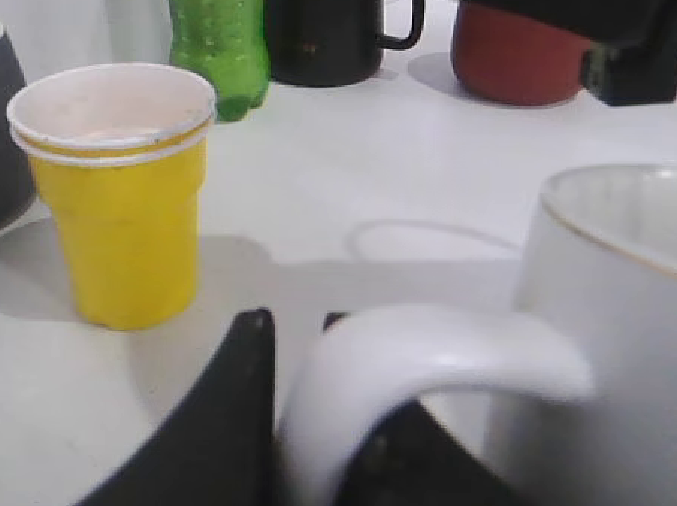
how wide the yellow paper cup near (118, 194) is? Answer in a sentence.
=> Width-wise, the yellow paper cup near (118, 194) comes in at 2 inches.
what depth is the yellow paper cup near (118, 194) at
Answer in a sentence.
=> In this image, the depth of the yellow paper cup near (118, 194) is roughly 9 inches.
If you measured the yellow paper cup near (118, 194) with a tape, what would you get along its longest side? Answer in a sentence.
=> The real-world length of the yellow paper cup near (118, 194) comes to approximately 4 inches.
